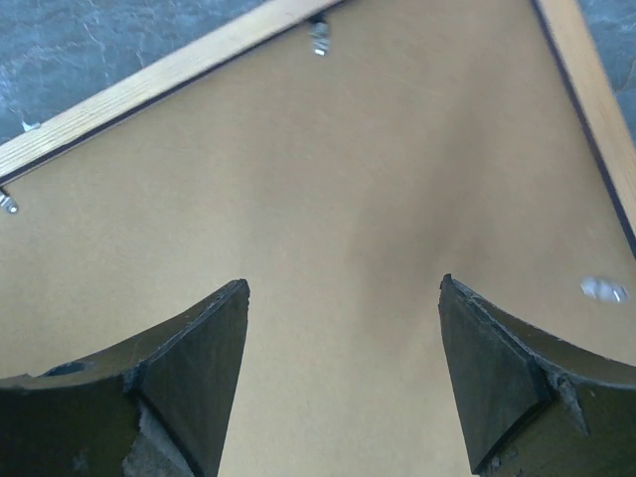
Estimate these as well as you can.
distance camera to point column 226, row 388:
0.12 meters
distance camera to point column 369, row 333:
0.24 meters
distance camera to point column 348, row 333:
0.24 meters
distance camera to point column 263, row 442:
0.26 meters
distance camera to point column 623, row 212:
0.21 meters
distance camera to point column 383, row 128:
0.23 meters
